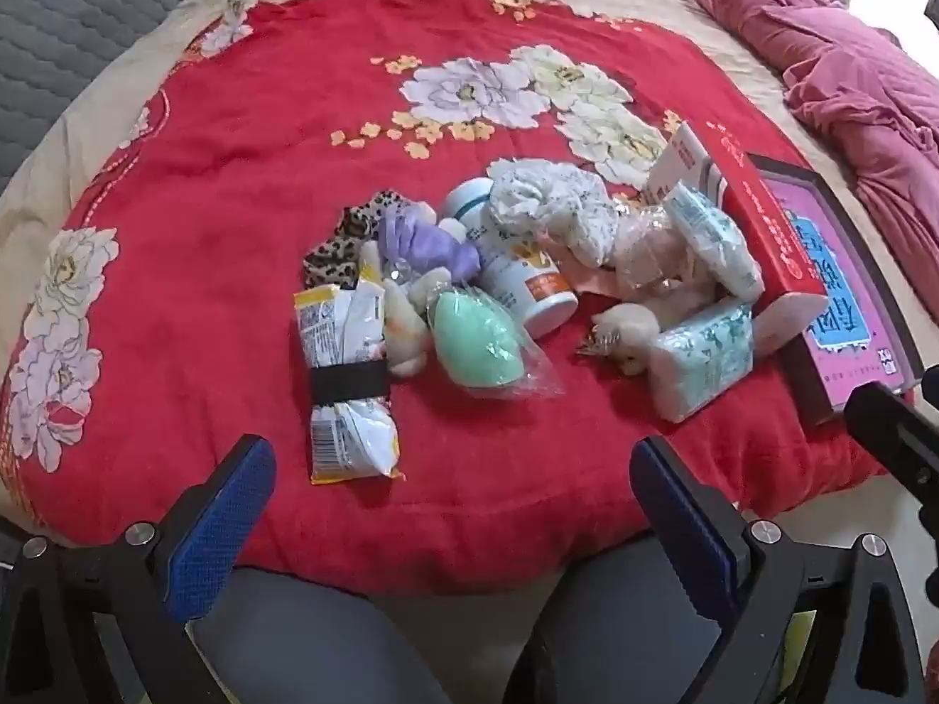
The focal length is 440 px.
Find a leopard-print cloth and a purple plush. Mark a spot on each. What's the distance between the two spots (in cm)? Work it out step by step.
Leopard-print cloth: at (332, 261), depth ≈ 27.2 cm
Purple plush: at (407, 239), depth ≈ 25.3 cm
Offset in the image plane ≈ 5.2 cm
Depth offset = 27.2 − 25.3 = 1.9 cm
Total distance = √(offset in the image plane² + depth offset²) = √(5.2² + 1.9²) = 5.5 cm
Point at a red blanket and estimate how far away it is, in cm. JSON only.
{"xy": [158, 348], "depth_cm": 23.7}
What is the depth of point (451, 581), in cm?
20.9
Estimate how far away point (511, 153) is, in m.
0.374
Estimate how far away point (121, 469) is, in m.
0.192
